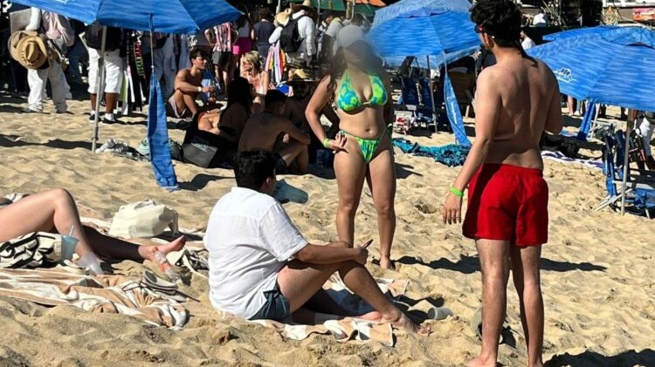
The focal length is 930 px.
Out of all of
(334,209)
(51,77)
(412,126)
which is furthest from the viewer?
(412,126)

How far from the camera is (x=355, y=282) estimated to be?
446 cm

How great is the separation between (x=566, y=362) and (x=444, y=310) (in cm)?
70

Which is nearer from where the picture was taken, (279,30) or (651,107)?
(651,107)

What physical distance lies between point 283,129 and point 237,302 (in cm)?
387

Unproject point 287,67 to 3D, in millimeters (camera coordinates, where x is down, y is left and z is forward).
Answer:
(-1617, 553, 12969)

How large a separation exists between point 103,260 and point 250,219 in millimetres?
1376

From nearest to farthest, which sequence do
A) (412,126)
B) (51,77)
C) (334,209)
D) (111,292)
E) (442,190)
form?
(111,292) < (334,209) < (442,190) < (51,77) < (412,126)

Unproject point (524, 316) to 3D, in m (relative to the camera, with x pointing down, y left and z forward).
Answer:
(0.57, -0.85, 4.04)

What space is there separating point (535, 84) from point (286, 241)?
1.29 metres

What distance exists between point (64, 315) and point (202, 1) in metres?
5.08

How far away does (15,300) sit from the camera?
4102 mm

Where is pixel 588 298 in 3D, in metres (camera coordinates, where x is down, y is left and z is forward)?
(0.74, -1.68, 6.00)

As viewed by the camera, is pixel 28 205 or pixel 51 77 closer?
pixel 28 205

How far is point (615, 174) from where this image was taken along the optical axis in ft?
31.1

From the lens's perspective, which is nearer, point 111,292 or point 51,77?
point 111,292

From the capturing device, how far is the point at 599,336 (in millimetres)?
5219

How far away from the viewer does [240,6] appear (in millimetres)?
18141

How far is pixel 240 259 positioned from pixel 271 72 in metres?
9.53

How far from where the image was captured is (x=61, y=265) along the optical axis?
4.82 meters

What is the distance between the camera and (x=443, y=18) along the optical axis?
43.0 ft

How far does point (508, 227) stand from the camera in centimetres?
387

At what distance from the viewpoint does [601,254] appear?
7.41 m
